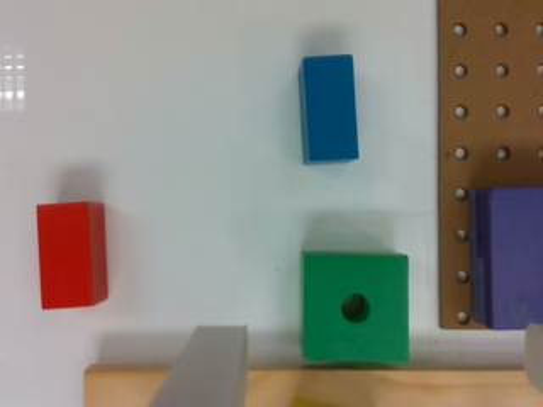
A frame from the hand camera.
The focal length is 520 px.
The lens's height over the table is 32.4cm.
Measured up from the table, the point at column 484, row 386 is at 1.7cm.
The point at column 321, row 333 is 2.9cm above the table.
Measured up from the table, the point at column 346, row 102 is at 2.7cm.
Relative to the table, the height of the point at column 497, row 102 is 0.0cm.
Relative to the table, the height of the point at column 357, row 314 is 2.0cm.
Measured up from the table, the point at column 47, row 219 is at 2.7cm.
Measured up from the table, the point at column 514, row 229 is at 3.2cm.
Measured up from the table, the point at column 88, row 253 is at 2.7cm.
